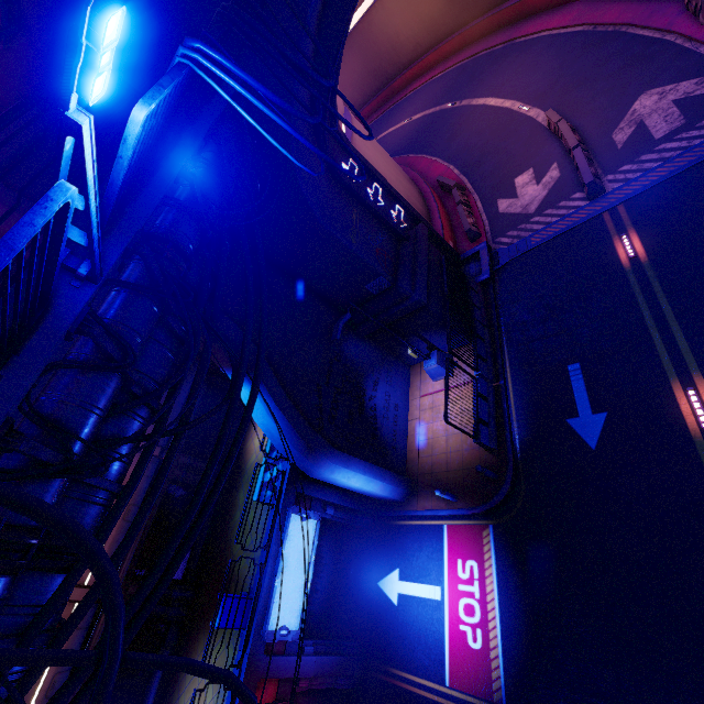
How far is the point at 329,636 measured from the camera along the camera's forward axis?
1295cm

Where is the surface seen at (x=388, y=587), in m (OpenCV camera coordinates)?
(1.39, 8.92, 13.30)

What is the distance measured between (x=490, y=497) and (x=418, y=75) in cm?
4309

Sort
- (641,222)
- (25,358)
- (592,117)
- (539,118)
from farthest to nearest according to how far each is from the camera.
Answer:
1. (539,118)
2. (592,117)
3. (641,222)
4. (25,358)

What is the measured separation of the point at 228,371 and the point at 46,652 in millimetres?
10154

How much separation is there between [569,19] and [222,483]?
31.2 meters

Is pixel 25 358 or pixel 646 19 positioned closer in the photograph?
pixel 25 358

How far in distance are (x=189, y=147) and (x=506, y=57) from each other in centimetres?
2944

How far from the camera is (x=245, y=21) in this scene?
4.84 m

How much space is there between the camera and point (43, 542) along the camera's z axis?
14.5 feet

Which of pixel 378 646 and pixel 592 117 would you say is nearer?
pixel 378 646

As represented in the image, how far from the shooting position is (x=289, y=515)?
39.7 feet

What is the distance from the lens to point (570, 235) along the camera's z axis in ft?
47.2

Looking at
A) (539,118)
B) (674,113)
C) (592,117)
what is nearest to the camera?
(674,113)

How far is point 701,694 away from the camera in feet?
23.2

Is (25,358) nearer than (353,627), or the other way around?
(25,358)

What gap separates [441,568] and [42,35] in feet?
61.0

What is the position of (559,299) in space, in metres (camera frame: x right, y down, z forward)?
(7.92, -2.00, 13.45)

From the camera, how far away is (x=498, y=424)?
1277 centimetres

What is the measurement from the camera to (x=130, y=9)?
769 cm

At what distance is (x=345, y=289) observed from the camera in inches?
563

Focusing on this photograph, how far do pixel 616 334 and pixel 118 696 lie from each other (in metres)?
21.4

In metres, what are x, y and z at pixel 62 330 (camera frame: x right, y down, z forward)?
(-3.47, -0.26, 4.21)
